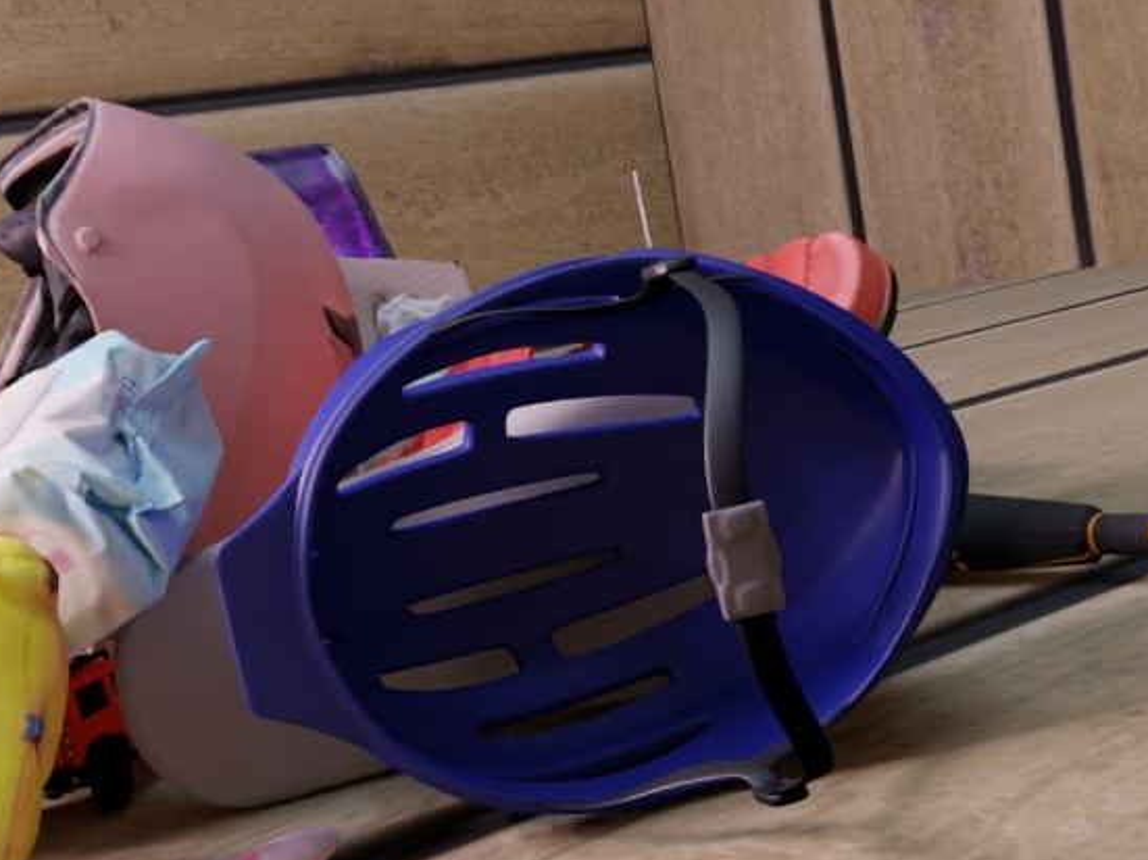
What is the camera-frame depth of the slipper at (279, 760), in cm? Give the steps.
Opposite edges: (115, 678), (696, 408)
Real size across the line of sight ≈ 21.5 cm
Size in the image = √((696 − 115)² + (678 − 408)²) = 641 px
Focal length ≈ 1910 px
Distance = focal length × real size ÷ size in the image = 1910 × 21.5 ÷ 641 = 64.1 cm
